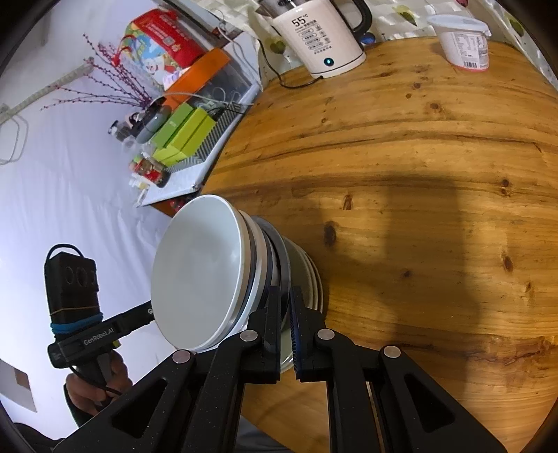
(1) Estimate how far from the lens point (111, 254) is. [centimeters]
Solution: It's about 86.3 cm away.
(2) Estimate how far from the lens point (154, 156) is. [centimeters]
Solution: It's about 65.0 cm away.
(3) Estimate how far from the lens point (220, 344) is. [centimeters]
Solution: It's about 7.2 cm away.
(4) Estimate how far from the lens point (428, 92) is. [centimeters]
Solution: It's about 19.4 cm away.
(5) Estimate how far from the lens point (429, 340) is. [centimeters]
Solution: It's about 11.6 cm away.
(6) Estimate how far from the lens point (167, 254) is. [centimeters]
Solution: It's about 17.3 cm away.
